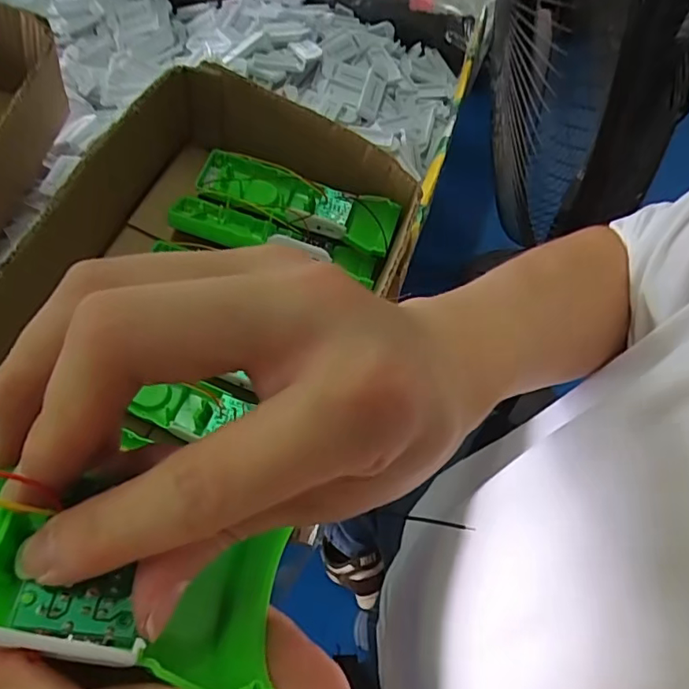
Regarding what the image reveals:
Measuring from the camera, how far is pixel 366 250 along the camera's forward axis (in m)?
0.44

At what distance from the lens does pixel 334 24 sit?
58.8 centimetres

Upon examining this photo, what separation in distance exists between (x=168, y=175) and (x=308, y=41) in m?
0.20

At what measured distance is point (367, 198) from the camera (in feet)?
1.46

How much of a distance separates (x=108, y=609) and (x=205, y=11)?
708 mm

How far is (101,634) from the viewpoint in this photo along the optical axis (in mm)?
119

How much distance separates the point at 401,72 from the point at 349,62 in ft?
0.17

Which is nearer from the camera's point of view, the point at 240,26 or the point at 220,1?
the point at 240,26

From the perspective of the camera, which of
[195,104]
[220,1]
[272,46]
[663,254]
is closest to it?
[663,254]

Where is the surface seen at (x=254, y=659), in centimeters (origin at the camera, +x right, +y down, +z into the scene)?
(-2.4, 8.5, 14.6)

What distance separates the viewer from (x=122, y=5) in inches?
25.73

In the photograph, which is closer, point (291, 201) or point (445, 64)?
point (291, 201)

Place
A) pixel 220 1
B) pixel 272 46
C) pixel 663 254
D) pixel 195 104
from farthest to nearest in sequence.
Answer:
pixel 220 1 > pixel 272 46 > pixel 195 104 > pixel 663 254

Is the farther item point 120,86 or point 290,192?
point 120,86

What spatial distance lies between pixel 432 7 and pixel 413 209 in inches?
11.99

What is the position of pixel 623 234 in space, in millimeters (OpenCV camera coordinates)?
(158, -62, 314)

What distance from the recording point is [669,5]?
1.081 ft

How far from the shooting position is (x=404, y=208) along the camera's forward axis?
448 mm

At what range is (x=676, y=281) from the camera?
26.8 centimetres

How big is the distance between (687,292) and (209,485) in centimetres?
24.6

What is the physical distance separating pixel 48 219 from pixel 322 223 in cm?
18.9

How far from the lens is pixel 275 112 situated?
0.43 metres

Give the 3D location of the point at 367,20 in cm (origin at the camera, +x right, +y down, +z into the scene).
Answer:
(2.4, -34.9, 60.3)
